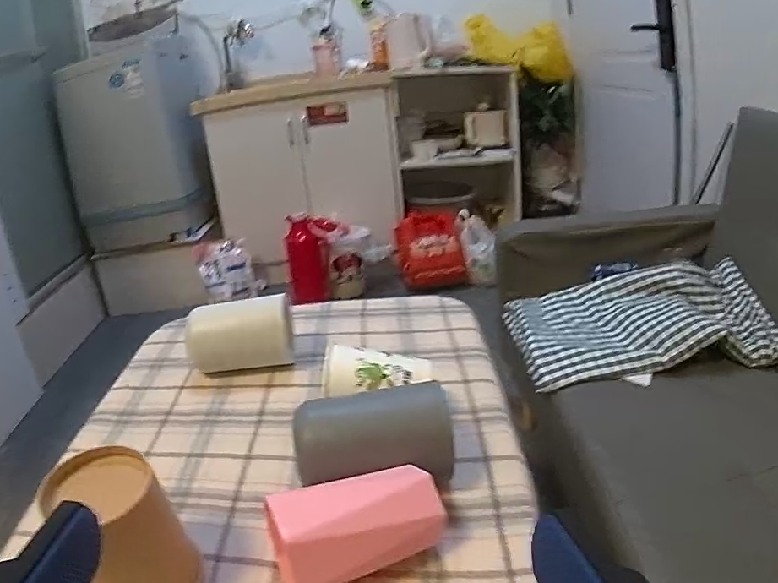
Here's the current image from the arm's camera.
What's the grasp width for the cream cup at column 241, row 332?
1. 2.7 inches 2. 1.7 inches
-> 1.
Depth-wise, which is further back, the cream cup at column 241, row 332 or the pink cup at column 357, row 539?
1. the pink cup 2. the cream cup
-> 2.
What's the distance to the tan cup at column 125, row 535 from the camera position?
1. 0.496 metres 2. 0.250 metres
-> 2.
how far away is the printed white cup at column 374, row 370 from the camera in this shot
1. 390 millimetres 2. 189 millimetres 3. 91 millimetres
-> 1.
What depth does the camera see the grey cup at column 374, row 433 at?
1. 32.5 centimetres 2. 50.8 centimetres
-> 1.
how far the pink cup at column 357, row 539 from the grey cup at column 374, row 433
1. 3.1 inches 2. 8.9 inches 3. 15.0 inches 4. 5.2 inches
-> 1.
